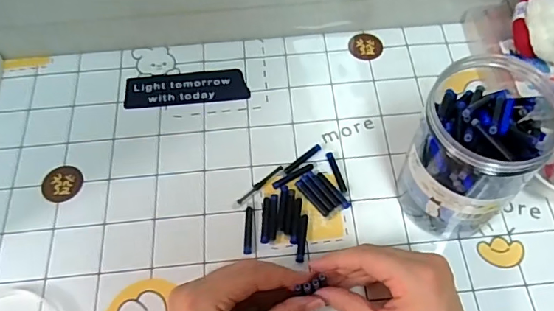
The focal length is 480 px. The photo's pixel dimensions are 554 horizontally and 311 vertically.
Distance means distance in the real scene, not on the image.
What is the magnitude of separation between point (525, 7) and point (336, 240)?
12.75 inches

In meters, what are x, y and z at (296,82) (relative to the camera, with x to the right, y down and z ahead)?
(0.023, -0.084, 0.551)

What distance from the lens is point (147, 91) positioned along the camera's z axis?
556 millimetres

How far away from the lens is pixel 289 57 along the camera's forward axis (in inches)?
22.41

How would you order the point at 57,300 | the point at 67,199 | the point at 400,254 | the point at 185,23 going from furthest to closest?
the point at 185,23 > the point at 67,199 > the point at 57,300 > the point at 400,254

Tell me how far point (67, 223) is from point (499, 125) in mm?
401

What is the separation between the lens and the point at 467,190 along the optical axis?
0.365 m

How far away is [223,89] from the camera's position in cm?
55.2

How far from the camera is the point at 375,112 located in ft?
1.715

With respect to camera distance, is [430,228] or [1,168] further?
[1,168]

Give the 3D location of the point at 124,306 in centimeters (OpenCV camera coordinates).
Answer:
(-13.5, 13.4, 43.1)

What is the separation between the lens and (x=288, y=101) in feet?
1.766

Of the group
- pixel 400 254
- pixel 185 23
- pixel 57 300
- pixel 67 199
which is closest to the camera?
pixel 400 254

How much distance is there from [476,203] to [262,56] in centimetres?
30.7

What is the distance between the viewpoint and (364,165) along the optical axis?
491 millimetres

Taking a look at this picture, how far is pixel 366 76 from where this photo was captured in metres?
0.549

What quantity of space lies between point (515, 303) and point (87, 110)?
0.481m

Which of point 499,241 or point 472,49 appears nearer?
point 499,241

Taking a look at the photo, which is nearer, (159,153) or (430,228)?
(430,228)

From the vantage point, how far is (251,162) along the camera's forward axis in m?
0.500

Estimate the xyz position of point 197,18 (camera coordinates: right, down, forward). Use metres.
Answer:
(-0.091, -0.157, 0.557)

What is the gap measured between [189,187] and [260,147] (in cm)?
8.5

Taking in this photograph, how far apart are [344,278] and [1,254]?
32.1 cm
